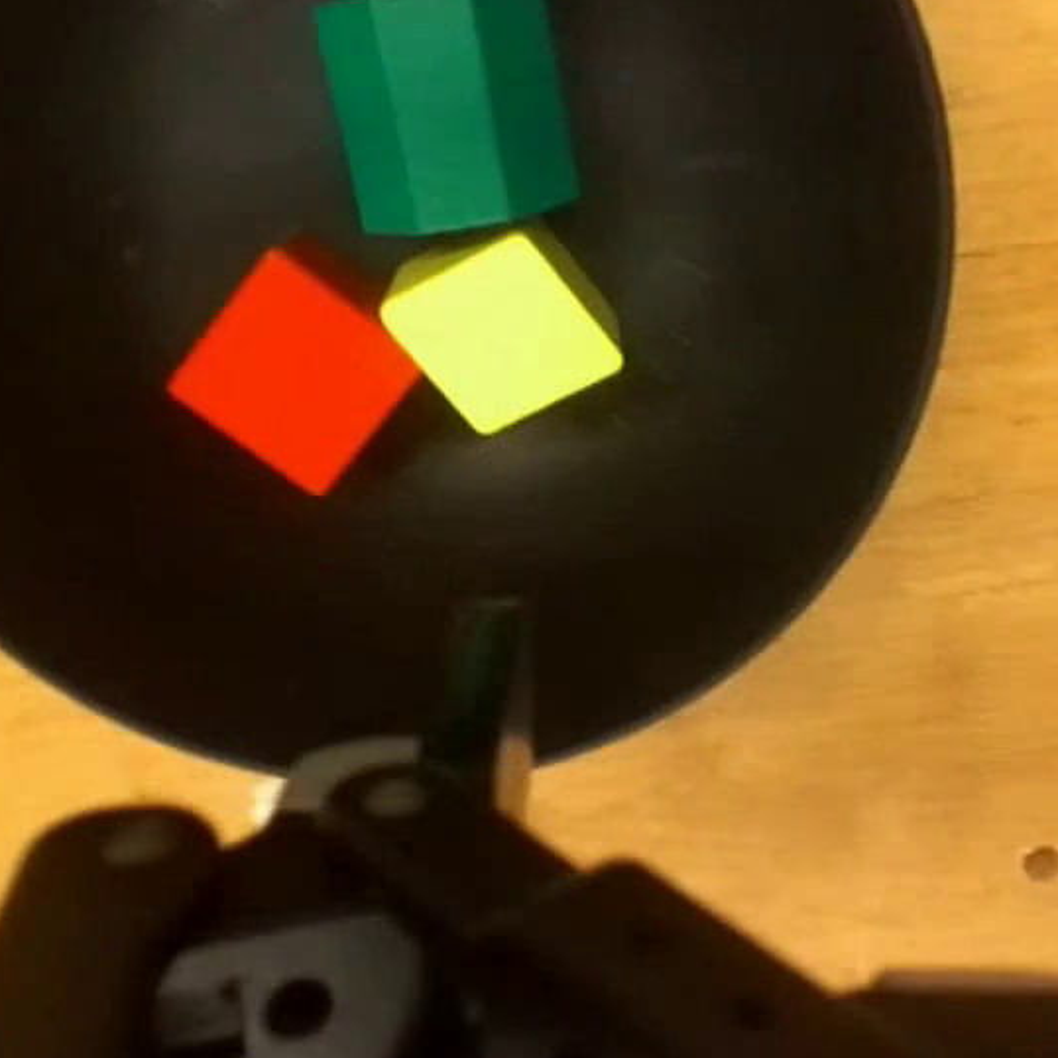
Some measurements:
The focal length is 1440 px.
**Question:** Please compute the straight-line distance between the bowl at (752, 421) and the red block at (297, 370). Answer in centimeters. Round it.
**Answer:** 8 cm

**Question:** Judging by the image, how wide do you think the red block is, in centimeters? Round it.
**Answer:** 3 cm

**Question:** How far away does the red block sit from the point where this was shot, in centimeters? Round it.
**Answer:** 25 cm

